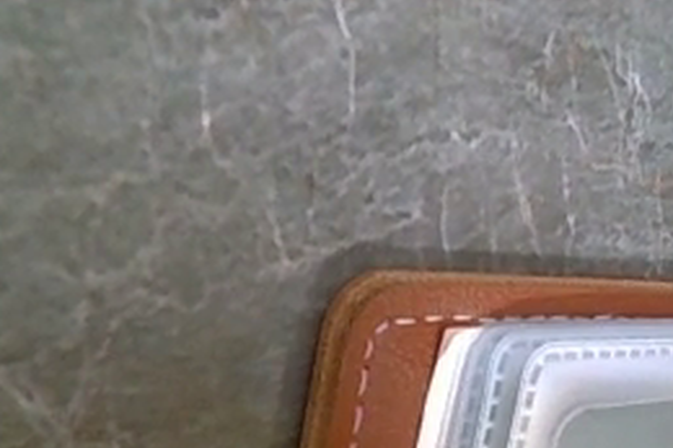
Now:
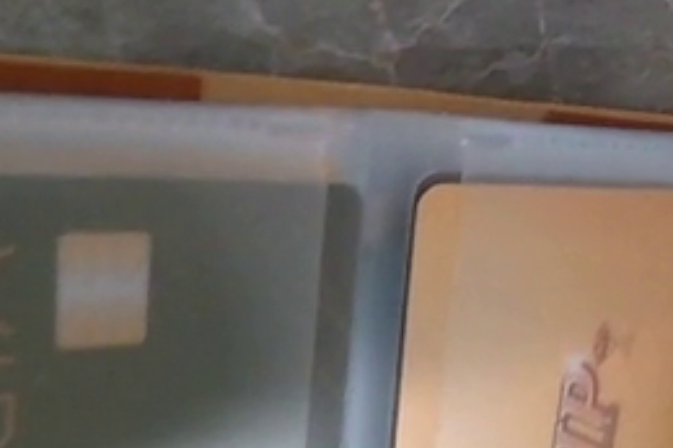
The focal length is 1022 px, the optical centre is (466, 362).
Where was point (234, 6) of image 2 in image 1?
out of view
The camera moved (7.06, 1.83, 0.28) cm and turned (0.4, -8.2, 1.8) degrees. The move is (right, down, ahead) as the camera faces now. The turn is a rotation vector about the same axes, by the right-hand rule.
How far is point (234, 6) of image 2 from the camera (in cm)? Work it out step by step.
Same point in image 1: out of view, so can't triangulate
Depth ≈ 10.3 cm
